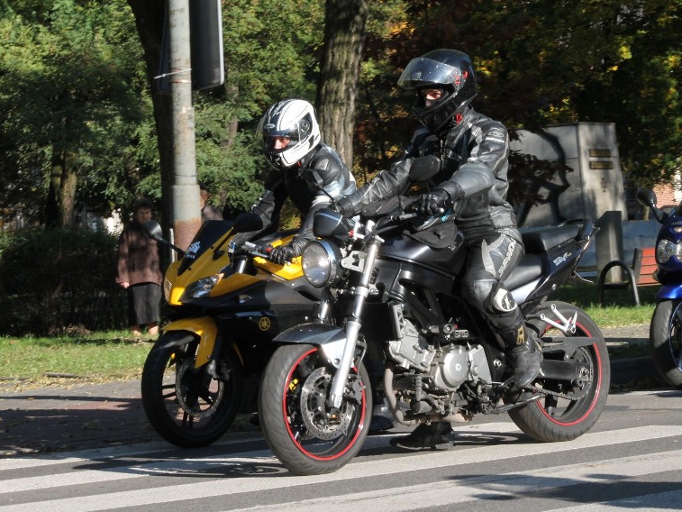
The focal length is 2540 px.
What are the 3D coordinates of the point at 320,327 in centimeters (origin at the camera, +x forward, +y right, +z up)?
(1260, -10, -36)

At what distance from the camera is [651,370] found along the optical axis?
71.2ft

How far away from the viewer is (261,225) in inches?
594

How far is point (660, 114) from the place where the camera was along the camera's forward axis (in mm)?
65906

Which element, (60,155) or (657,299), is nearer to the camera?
(657,299)

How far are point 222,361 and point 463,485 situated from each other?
3.28 m

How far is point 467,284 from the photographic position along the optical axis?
1345 centimetres

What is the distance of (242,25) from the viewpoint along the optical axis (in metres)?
78.3

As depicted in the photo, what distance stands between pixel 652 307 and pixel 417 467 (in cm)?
2000

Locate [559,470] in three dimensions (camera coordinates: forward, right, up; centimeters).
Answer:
(1286, 111, -108)

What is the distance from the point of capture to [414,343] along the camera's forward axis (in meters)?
13.1

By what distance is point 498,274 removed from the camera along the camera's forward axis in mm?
13777

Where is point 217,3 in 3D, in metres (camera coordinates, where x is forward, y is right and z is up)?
(19.79, -0.96, 1.97)

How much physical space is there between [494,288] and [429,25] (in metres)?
24.2

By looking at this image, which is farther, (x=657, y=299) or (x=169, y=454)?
(x=657, y=299)

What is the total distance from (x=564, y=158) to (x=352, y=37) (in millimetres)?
26001

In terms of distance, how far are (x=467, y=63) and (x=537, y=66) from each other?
33.3 meters

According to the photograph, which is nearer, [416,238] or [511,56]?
[416,238]

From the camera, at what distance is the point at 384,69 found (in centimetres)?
4435

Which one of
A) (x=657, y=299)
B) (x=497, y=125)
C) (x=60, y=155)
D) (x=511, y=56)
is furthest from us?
(x=60, y=155)

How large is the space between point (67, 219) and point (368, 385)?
5813cm

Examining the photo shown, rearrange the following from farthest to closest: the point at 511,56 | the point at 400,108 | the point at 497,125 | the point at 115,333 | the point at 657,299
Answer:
the point at 511,56, the point at 400,108, the point at 115,333, the point at 657,299, the point at 497,125

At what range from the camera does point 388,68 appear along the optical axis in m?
40.9
